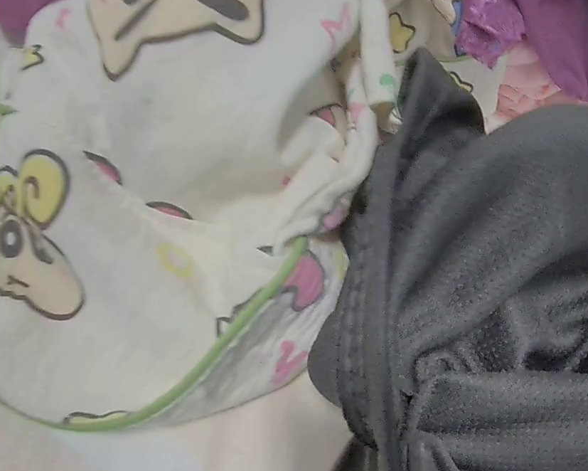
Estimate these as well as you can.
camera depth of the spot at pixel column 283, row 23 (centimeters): 9
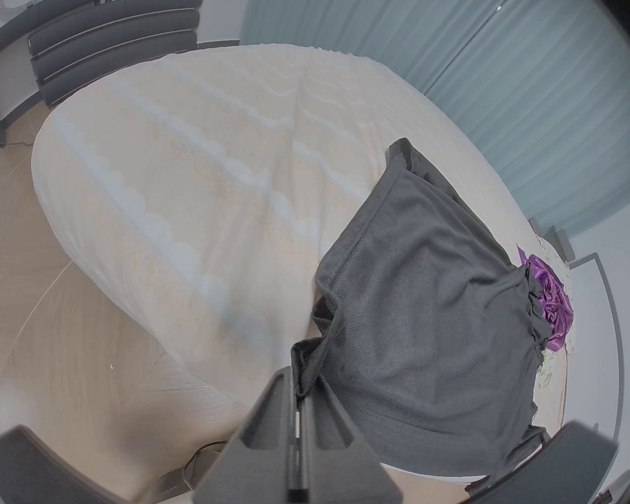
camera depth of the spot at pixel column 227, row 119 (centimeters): 16
